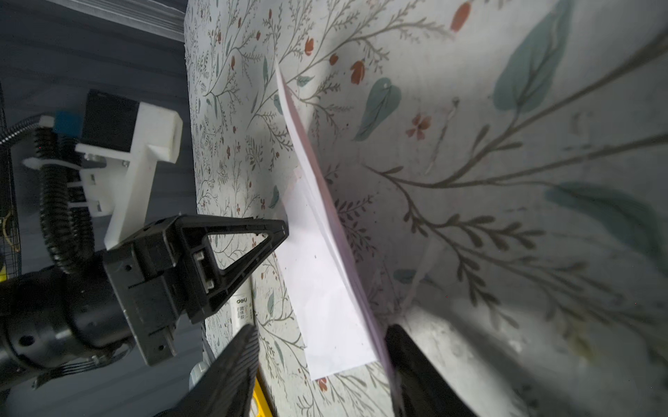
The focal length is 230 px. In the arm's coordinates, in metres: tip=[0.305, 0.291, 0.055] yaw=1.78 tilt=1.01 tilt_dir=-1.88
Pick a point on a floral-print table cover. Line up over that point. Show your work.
Floral-print table cover: pixel (506, 144)
Going straight down, the gripper lands at: (389, 305)
Gap right in the picture ~ 0.049 m
Gap up in the picture ~ 0.068 m
Picture right, in the arm's axes = (cos(yaw), sin(yaw)) = (cos(1.78), sin(1.78)) = (-0.208, 0.978)
Picture up, in the arm's axes = (-sin(yaw), cos(yaw)) = (-0.978, -0.208)
Move = gap right * picture right + gap up * picture up = 0.049 * (-0.208, 0.978) + 0.068 * (-0.978, -0.208) = (-0.077, 0.034) m
New position = tip + move = (0.305, 0.291) + (-0.077, 0.034) = (0.228, 0.325) m
Distance to move = sqrt((-0.077)**2 + 0.034**2) = 0.084 m
Lined up before the move (within 0.02 m)? 0.084 >= 0.02, so no
